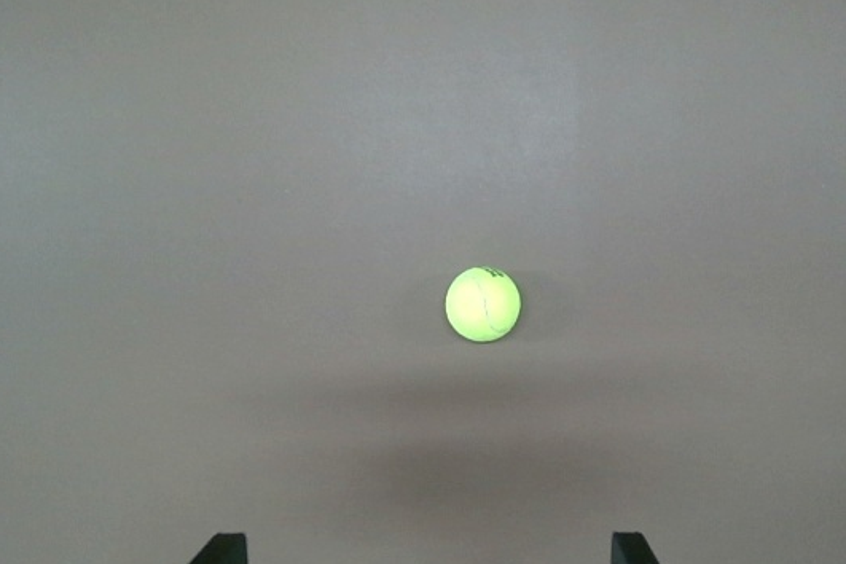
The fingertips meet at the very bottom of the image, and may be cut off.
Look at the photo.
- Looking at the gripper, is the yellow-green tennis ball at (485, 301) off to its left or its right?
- right
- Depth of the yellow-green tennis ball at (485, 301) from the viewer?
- around 20.6 inches
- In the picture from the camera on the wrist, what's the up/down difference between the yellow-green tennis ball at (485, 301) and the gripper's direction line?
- up 1.5 inches
